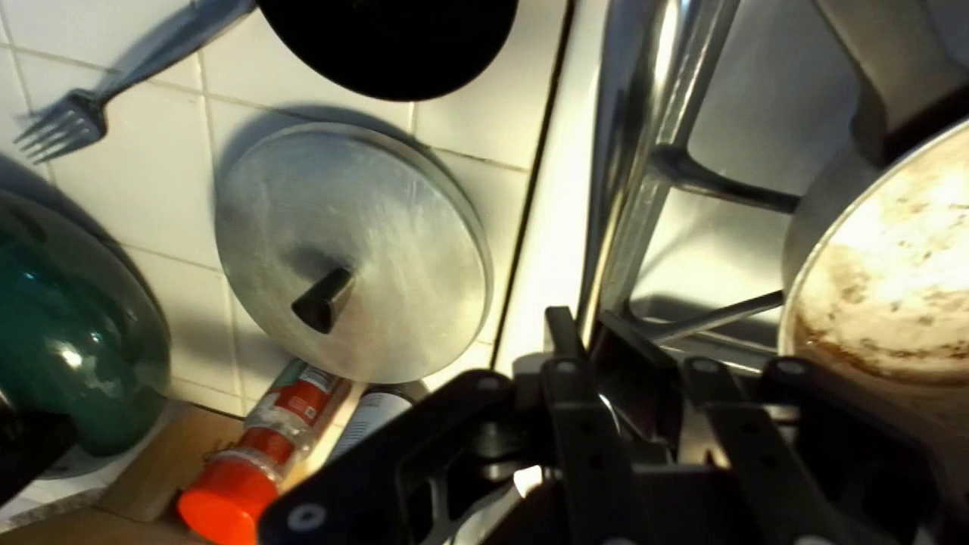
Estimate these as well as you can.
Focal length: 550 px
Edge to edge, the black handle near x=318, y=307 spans 19mm.
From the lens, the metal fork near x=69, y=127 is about 304mm away.
